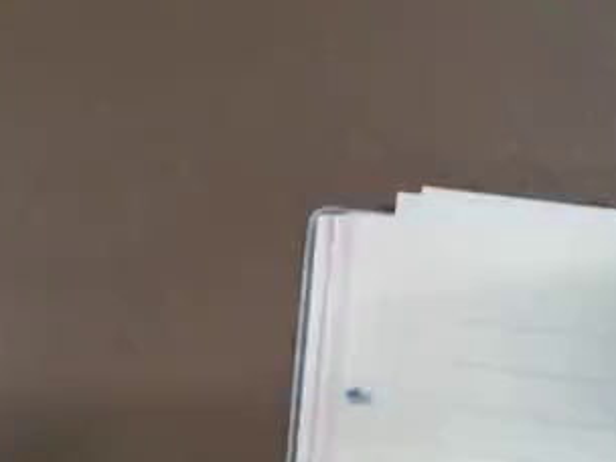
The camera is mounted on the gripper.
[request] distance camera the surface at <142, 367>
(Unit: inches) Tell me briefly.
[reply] From the viewpoint of this photo, the surface at <142, 367> is 6.0 inches away.
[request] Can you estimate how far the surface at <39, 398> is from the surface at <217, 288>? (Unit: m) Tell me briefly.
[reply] Taking depth into account, the surface at <217, 288> and the surface at <39, 398> are 0.042 meters apart.
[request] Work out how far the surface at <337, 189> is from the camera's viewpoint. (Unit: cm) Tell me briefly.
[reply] Along the camera's viewing axis, the surface at <337, 189> is 15.4 centimeters out.
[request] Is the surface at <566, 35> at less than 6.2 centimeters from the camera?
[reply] nope
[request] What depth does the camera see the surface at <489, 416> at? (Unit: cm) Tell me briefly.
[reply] The surface at <489, 416> appears at a camera distance of 14.2 centimeters.
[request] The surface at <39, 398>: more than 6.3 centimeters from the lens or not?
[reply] yep
